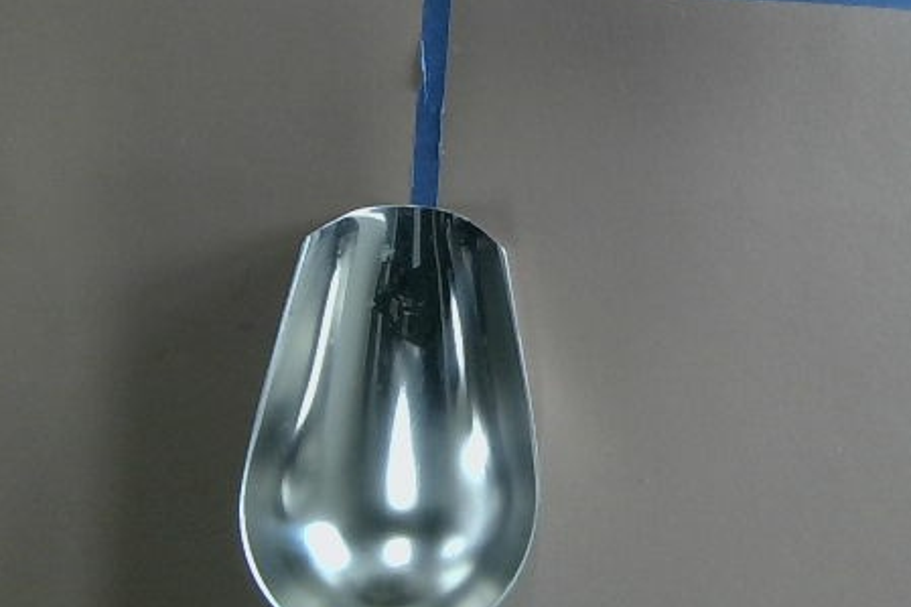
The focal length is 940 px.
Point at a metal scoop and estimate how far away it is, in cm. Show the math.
Pixel: (388, 482)
Endpoints: (251, 430), (537, 481)
Span in the image = √((537 − 251)² + (481 − 430)²) = 291 px
Physical span ≈ 9.7 cm
Depth = focal length × physical span / span in the image = 940 × 9.7 / 291 = 31.3 cm
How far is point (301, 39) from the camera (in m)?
0.342
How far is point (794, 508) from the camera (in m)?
0.348
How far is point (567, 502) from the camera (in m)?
0.347
